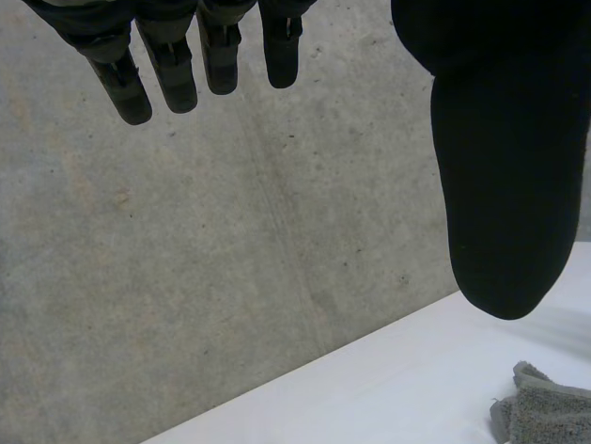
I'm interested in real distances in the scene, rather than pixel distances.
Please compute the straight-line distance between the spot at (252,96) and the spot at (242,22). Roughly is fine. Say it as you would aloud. fourteen centimetres
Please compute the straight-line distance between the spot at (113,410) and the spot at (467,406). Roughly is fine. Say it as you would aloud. fifty-six centimetres
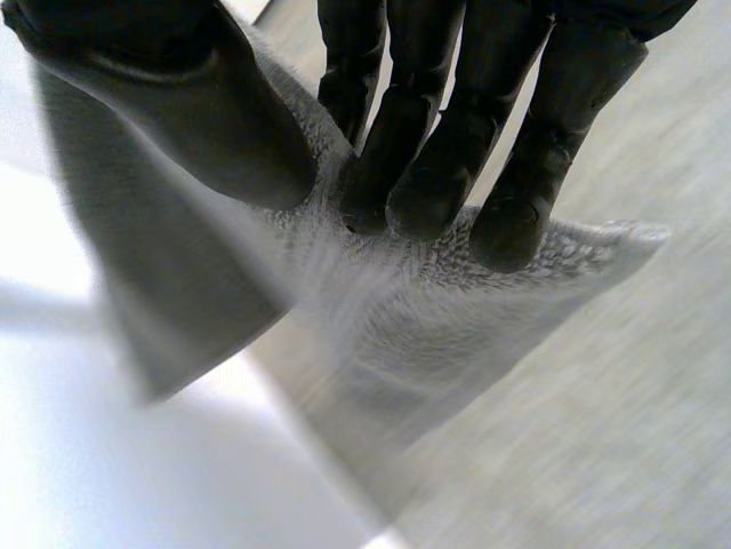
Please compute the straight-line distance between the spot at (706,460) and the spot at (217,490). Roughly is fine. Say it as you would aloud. fifty-one centimetres
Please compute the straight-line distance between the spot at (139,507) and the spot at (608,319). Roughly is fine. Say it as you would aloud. fifty-two centimetres
